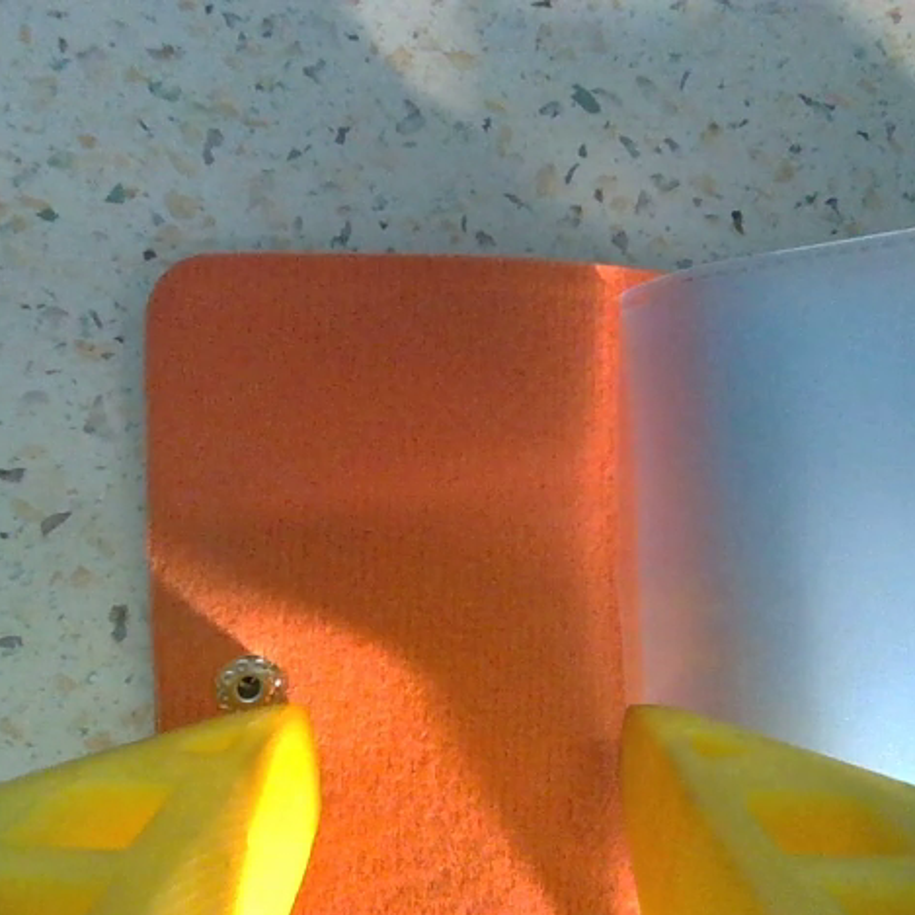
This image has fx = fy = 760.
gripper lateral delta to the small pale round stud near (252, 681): left: 25 millimetres
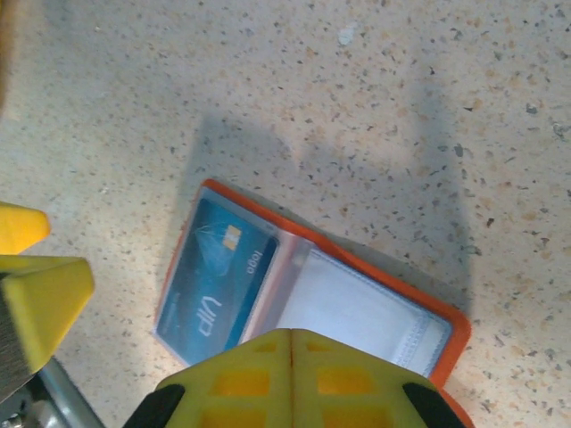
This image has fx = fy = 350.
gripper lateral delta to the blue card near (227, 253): left: 31 millimetres
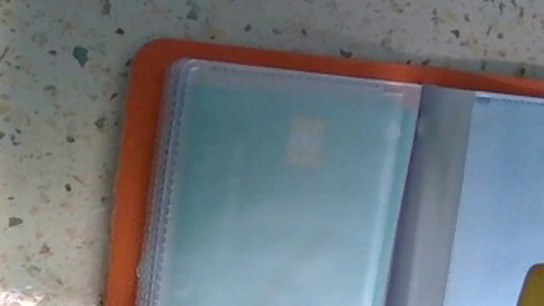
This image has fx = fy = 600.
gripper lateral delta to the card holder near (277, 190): right: 13 millimetres
